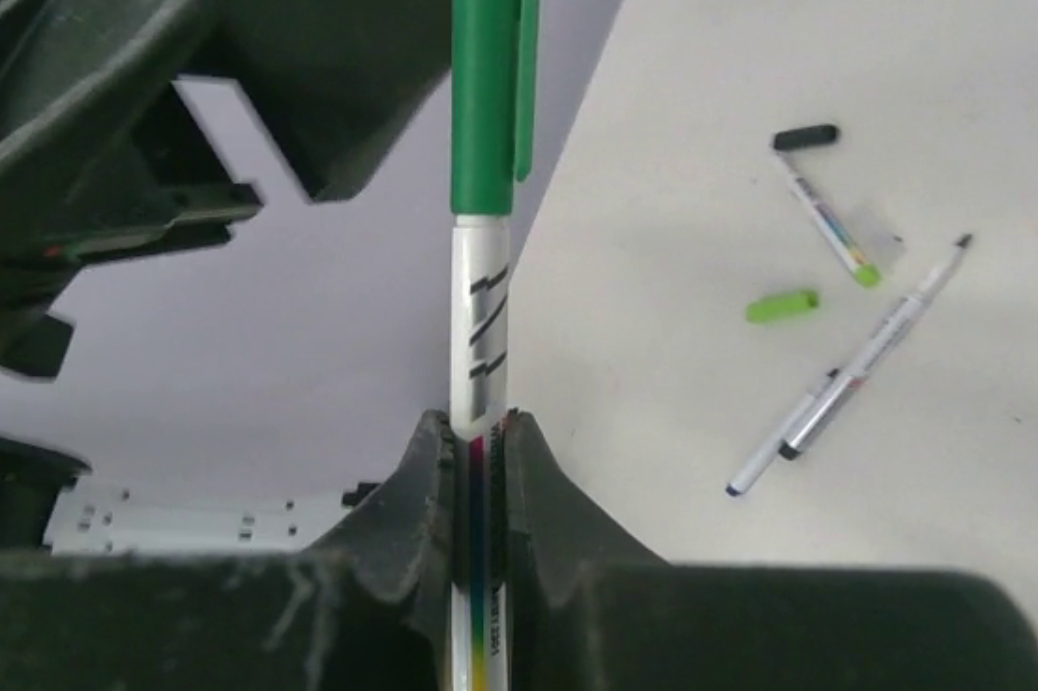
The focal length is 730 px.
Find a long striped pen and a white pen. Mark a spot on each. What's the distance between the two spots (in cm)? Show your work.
Long striped pen: at (495, 2), depth ≈ 11.7 cm
White pen: at (911, 306), depth ≈ 34.0 cm
Offset in the image plane ≈ 20.0 cm
Depth offset = 34.0 - 11.7 = 22.3 cm
Straight-line distance = √(offset in the image plane² + depth offset²) = √(20.0² + 22.3²) = 30.0 cm
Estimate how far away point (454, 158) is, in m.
0.124
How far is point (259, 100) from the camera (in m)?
0.215
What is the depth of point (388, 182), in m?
0.754
